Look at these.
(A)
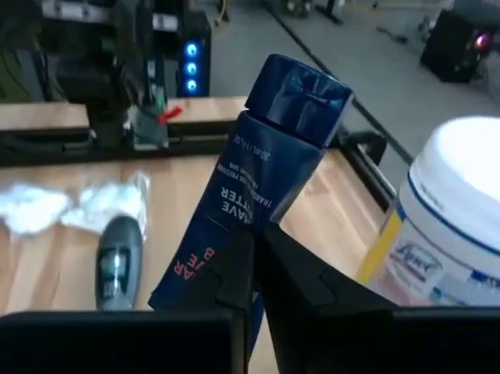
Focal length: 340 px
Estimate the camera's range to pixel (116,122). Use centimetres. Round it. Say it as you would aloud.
forty-six centimetres
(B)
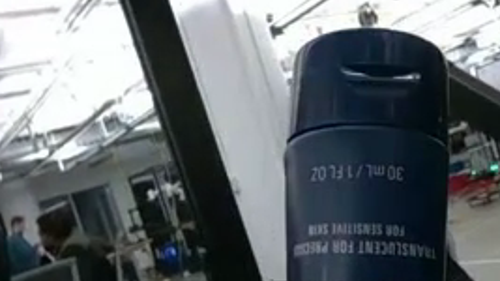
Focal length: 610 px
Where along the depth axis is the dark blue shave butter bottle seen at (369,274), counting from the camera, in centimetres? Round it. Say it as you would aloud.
nine centimetres
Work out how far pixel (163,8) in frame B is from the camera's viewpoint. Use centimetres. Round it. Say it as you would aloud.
sixty-four centimetres
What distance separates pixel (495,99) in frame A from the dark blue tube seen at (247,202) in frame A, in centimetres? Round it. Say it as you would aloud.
three hundred fifty-four centimetres
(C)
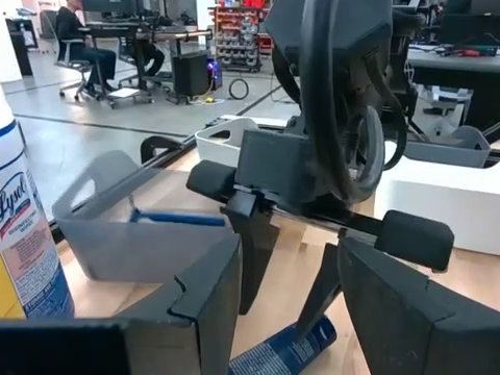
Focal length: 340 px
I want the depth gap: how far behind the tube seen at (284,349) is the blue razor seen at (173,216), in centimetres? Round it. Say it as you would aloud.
nine centimetres
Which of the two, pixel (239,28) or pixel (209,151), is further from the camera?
pixel (239,28)
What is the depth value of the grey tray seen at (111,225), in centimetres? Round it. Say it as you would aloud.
thirty-two centimetres
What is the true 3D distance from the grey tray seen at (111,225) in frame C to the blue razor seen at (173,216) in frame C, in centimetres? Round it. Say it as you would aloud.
six centimetres
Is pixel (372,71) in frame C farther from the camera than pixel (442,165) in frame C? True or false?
false
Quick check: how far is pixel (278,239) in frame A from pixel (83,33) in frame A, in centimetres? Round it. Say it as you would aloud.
twenty-six centimetres
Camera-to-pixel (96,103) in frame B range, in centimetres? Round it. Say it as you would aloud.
four hundred eighty-nine centimetres
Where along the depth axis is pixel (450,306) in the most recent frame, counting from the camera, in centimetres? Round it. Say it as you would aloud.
six centimetres
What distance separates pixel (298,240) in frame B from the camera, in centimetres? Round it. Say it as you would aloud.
ten centimetres
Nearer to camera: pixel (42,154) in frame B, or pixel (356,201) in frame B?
pixel (356,201) in frame B
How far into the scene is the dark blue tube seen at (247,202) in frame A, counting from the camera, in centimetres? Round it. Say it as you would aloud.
eleven centimetres
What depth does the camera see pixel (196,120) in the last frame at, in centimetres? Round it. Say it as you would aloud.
three hundred eighty-nine centimetres
